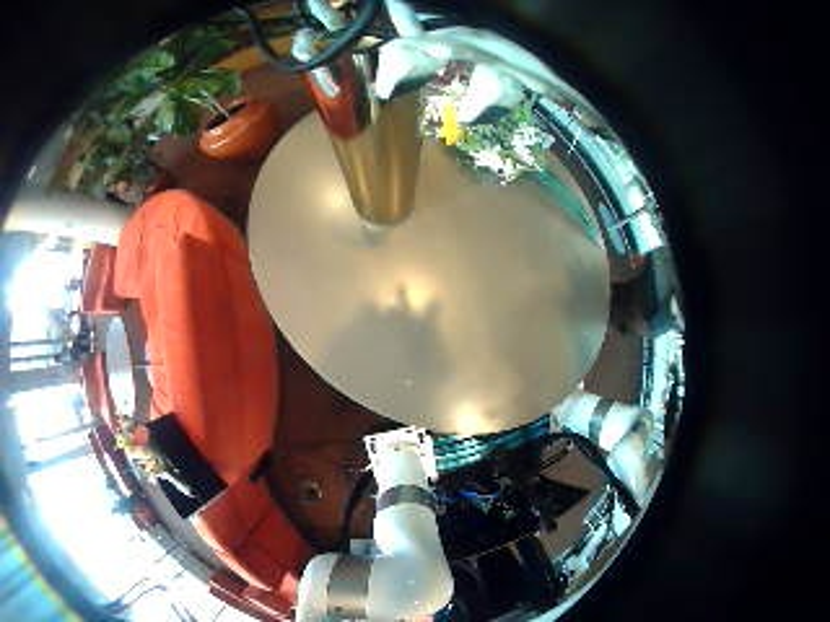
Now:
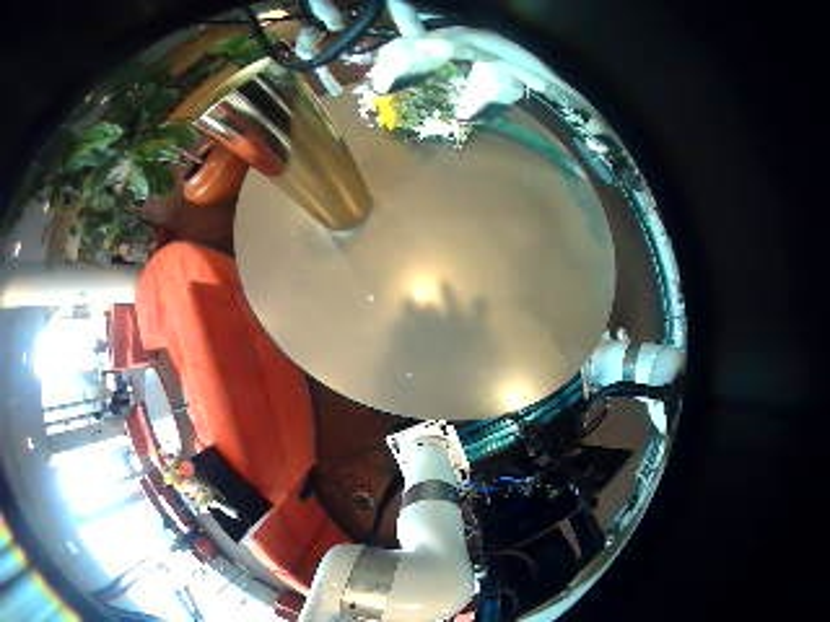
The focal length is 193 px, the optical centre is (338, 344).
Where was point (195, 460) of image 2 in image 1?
[151, 425]
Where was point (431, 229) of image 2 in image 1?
[458, 249]
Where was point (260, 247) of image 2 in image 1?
[279, 214]
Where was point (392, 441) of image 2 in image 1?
[371, 441]
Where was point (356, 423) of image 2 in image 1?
[322, 416]
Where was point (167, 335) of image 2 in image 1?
[143, 285]
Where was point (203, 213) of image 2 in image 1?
[212, 167]
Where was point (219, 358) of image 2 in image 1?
[196, 322]
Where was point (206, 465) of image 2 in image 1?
[161, 432]
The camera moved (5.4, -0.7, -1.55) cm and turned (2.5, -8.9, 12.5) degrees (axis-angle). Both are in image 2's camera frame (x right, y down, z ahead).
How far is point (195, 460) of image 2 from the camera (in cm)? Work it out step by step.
Match in image 1: (151, 425)
Lens distortion: too large to triangulate
Estimated depth: about 60.4 cm
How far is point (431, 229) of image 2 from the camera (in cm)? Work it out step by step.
Match in image 1: (458, 249)
Lens distortion: too large to triangulate
Estimated depth: about 26.3 cm
